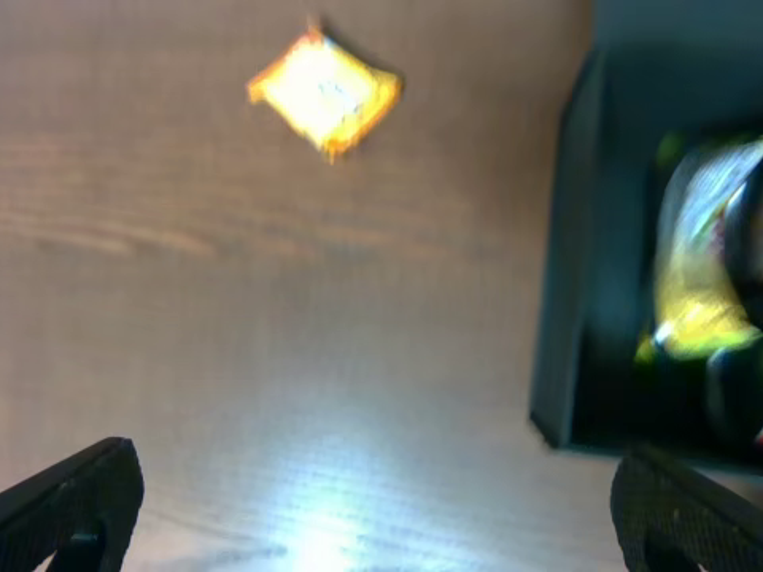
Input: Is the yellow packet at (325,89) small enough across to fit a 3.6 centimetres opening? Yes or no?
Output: no
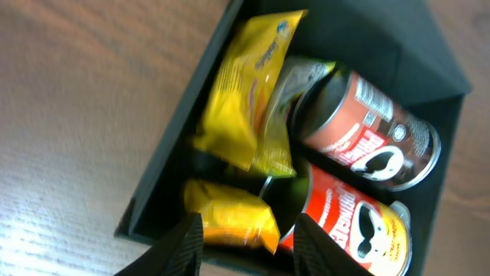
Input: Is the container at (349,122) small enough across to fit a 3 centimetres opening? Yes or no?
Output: no
